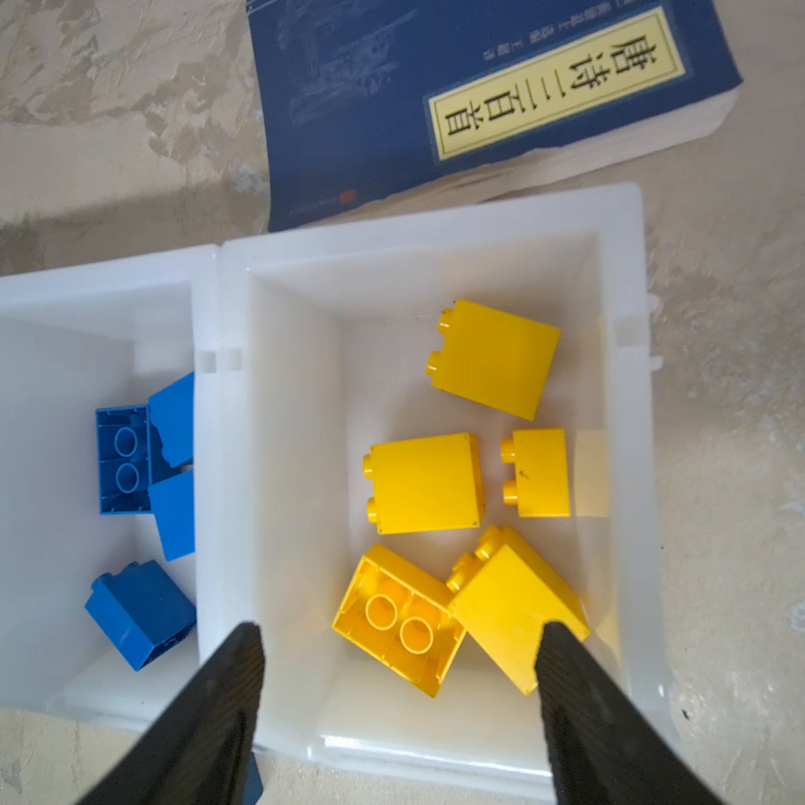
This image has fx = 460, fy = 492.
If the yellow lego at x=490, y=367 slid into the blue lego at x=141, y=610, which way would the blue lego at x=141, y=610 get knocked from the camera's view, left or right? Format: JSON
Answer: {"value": "left"}
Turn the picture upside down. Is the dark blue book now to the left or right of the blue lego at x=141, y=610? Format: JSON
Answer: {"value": "left"}
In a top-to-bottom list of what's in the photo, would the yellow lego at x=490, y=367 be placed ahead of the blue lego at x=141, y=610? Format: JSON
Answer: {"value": "yes"}
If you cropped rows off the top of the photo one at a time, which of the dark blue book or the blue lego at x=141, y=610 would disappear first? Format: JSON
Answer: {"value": "the dark blue book"}
